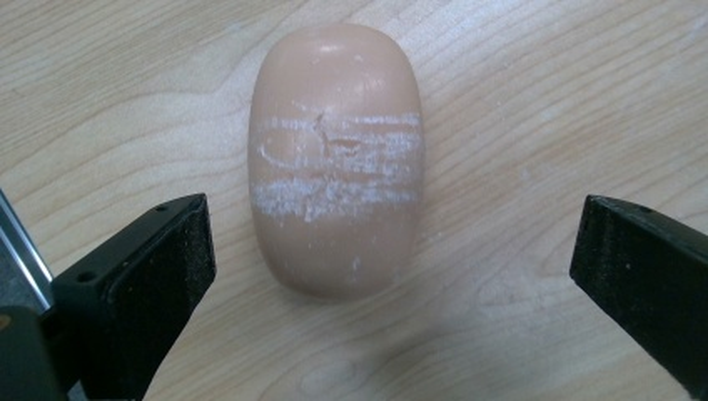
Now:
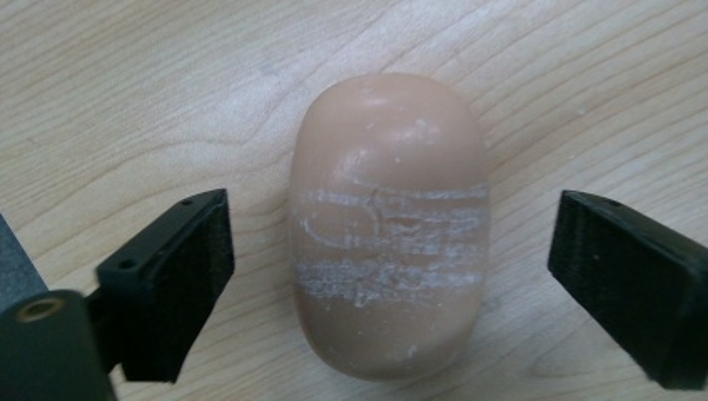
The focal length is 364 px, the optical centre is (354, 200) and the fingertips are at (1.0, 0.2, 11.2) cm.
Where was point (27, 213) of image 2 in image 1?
[9, 159]
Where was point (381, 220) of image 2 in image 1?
[326, 142]
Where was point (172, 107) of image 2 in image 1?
[147, 61]
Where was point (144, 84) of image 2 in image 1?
[121, 40]
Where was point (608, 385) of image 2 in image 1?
[542, 311]
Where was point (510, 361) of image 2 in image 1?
[453, 291]
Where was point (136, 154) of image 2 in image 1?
[113, 103]
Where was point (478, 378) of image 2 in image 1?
[425, 308]
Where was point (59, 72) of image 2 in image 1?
[43, 29]
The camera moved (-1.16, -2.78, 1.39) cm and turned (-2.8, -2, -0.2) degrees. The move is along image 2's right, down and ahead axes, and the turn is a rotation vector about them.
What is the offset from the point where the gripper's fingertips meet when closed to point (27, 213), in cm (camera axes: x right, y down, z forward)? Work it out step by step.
In image 1: (9, 159)
Lens distortion: small
Without the rotation = (9, 159) rotated by (2.8, 2, 0.2) degrees = (30, 141)
Disparity in y = 141 - 213 = -72 px
Pixels from centre = 141 - 200 = -59 px
Depth = (focal length × move down - pixels from centre × move ahead) / disparity = (364 × (-2.78) - (-59) × 1.39) / (-72) = (-1011.92 - (-82.01)) / (-72) = -929.91 / (-72) = 12.9 cm
Right of the camera = (x - centre x) × depth / focal length = (27 - 354) × 12.9 / 364 = -11.6 cm
Down from the camera = (y - centre y) × depth / focal length = (213 - 200) × 12.9 / 364 = 0.5 cm
From the fingertips = (right, down, depth) - fingertips = (-11.6, 0.5, 12.9) - (1.0, 0.2, 11.2) = (-12.6, 0.3, 1.7) cm
If I closed now, would that point be between the fingertips? no
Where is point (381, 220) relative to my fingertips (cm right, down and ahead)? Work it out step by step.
In image 1: (326, 142)
Lens distortion: small
Without the rotation = (326, 142) rotated by (2.8, 2, 0.2) degrees = (339, 124)
Disparity in y = 124 - 220 = -96 px
Pixels from centre = 124 - 200 = -76 px
Depth = (focal length × move down - pixels from centre × move ahead) / disparity = (364 × (-2.78) - (-76) × 1.39) / (-96) = (-1011.92 - (-105.64)) / (-96) = -906.28 / (-96) = 9.4 cm
Right of the camera = (x - centre x) × depth / focal length = (381 - 354) × 9.4 / 364 = 0.7 cm
Down from the camera = (y - centre y) × depth / focal length = (220 - 200) × 9.4 / 364 = 0.5 cm
From the fingertips = (right, down, depth) - fingertips = (0.7, 0.5, 9.4) - (1.0, 0.2, 11.2) = (-0.3, 0.3, -1.8) cm
If I closed now, would that point be between the fingertips? yes
